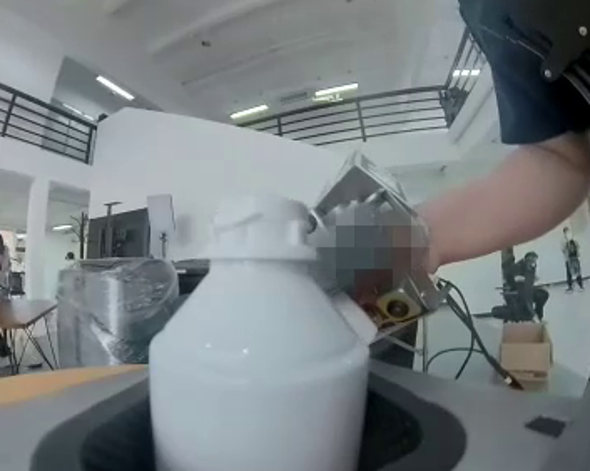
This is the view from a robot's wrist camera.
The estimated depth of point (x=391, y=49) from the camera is 7.03m.
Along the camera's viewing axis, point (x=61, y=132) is 4.05m out.
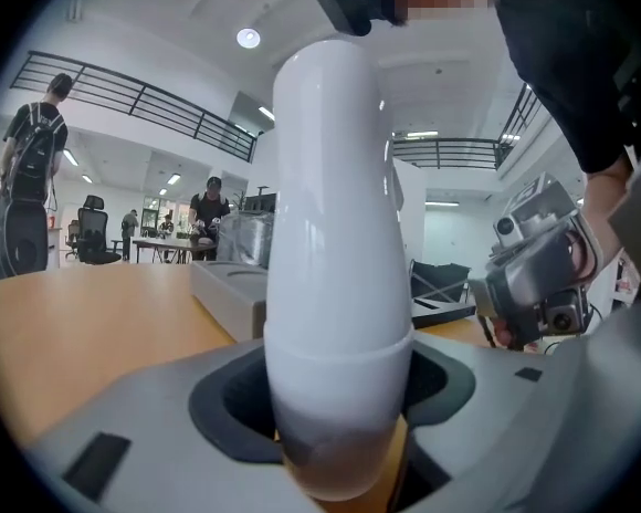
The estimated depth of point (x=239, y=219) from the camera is 1.71m.
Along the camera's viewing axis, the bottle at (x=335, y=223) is 0.14m out.
